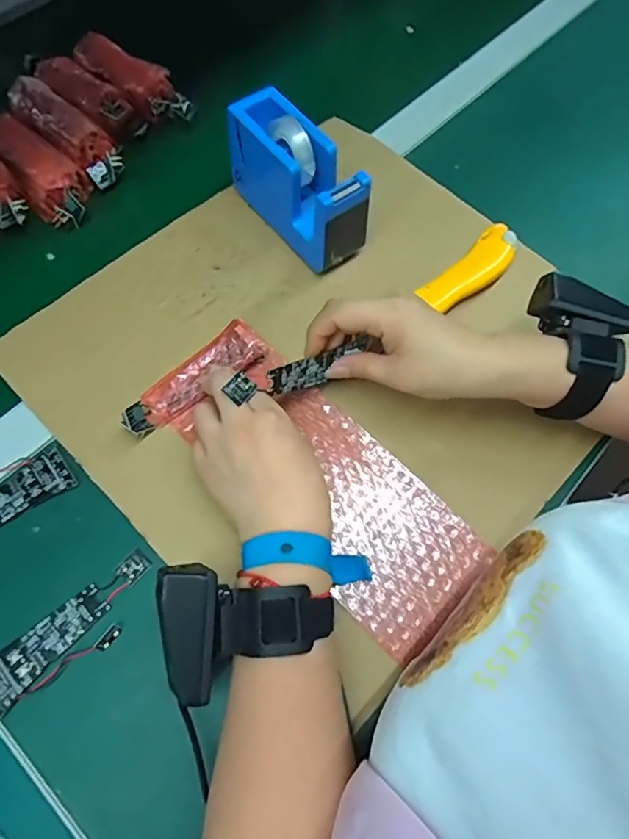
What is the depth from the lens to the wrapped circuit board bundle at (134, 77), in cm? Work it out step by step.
Edge pixels: (85, 34), (189, 120)
Real size parallel to the image plane ≈ 13.1 cm
Apparent size = √((189 − 85)² + (120 − 34)²) = 135 px
Focal length ≈ 510 px
Depth = focal length × real size / apparent size = 510 × 13.1 / 135 = 49.5 cm
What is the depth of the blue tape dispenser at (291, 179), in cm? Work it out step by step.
Edge pixels: (227, 107), (363, 246)
Real size parallel to the image plane ≈ 15.9 cm
Apparent size = √((363 − 227)² + (246 − 107)²) = 194 px
Depth = focal length × real size / apparent size = 510 × 15.9 / 194 = 41.8 cm
